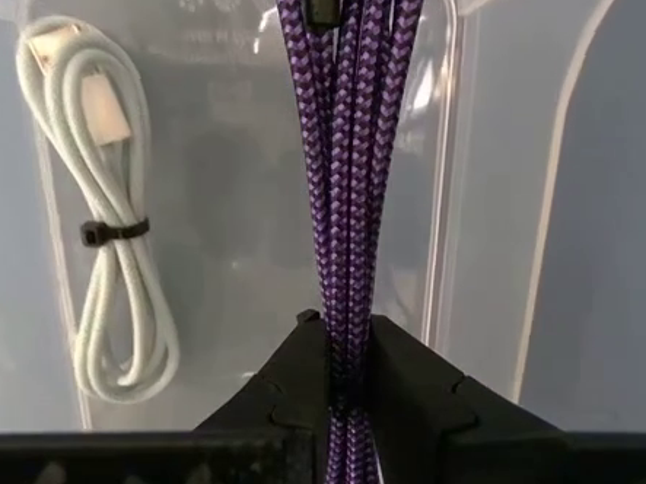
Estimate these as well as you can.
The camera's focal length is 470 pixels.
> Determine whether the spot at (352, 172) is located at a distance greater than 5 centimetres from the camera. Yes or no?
Yes
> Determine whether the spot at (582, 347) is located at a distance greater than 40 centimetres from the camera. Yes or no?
No
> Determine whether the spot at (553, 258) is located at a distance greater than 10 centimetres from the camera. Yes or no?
Yes
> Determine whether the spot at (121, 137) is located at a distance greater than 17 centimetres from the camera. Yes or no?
No
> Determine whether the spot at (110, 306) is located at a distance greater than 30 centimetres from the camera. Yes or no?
No
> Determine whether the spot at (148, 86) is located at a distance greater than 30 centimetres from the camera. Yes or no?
No
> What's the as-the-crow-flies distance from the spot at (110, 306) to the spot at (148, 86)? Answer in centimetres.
About 6.6 centimetres apart.
